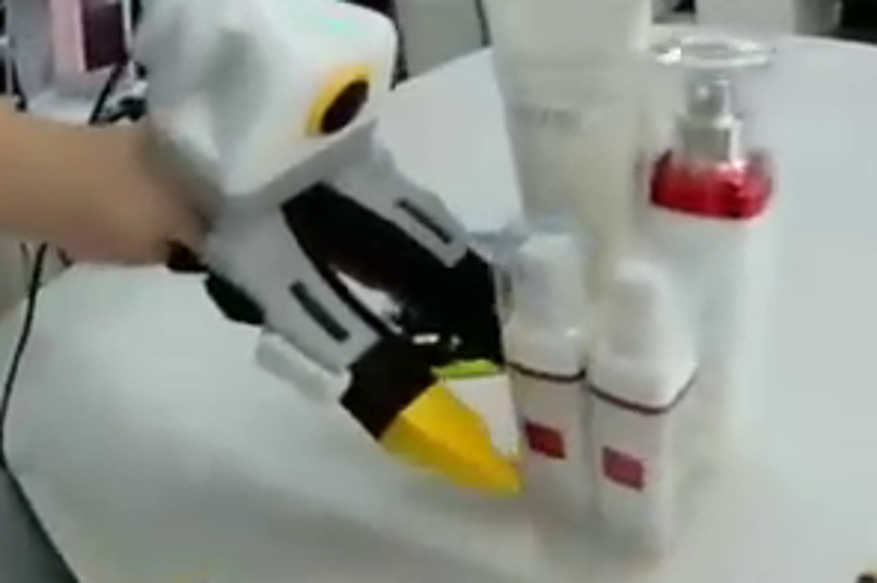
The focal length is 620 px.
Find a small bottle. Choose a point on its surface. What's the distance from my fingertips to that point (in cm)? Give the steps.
Where the fingertips would meet: at (585, 567), depth: about 12.8 cm
Small bottle: at (646, 352), depth: about 16.9 cm
Forward = object depth - fingertip depth = 16.9 - 12.8 = 4.1 cm
Right of the fingertips: about 2.0 cm
Down from the fingertips: about -4.4 cm
Straight-line distance = sqrt(forward^2 + right^2 + down^2) = sqrt(4.1^2 + 2.0^2 + (-4.4)^2) = 6.3 cm
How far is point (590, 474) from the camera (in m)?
0.204
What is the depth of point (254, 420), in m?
0.303
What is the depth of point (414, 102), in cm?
77.3
